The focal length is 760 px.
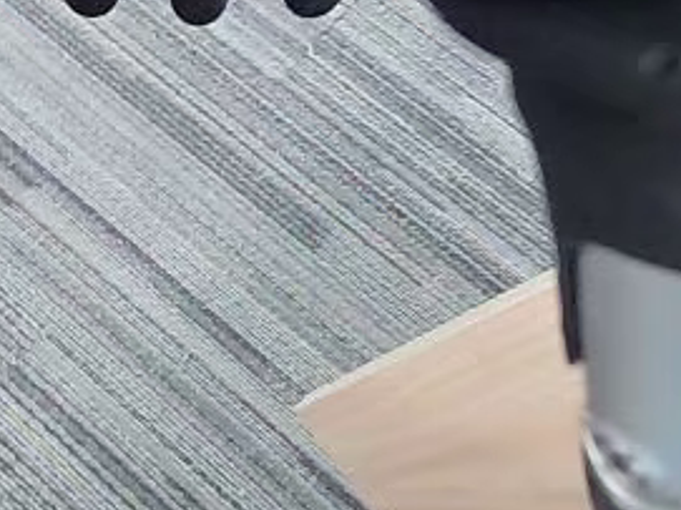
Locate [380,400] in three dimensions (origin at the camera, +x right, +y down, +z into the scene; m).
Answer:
(0.019, 0.078, 0.447)

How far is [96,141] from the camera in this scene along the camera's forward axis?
0.623 meters

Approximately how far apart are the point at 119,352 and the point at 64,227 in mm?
110

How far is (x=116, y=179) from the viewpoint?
0.618m

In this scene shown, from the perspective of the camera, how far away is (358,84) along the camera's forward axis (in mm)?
737

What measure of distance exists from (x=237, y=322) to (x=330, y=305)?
81mm

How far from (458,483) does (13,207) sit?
0.379 meters

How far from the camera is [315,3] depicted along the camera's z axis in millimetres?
186

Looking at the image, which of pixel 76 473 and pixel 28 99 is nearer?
pixel 76 473

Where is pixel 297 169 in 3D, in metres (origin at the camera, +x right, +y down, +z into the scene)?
(-0.038, -0.076, 0.684)

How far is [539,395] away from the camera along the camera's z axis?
1.114ft

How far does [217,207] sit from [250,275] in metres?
0.064

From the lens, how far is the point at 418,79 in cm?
76.4

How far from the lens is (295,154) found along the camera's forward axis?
27.08 inches

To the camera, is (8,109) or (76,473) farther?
(8,109)

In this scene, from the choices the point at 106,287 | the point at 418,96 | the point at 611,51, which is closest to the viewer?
the point at 611,51

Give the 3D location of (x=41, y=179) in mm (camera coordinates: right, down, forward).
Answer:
(-245, -59, 594)

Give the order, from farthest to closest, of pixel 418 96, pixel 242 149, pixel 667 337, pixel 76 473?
pixel 418 96 → pixel 242 149 → pixel 76 473 → pixel 667 337

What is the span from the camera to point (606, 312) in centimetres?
7.9

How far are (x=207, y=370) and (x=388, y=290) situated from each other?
0.566ft

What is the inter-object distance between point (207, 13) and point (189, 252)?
1.462 ft

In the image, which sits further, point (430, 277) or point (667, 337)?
point (430, 277)

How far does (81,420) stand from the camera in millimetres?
550
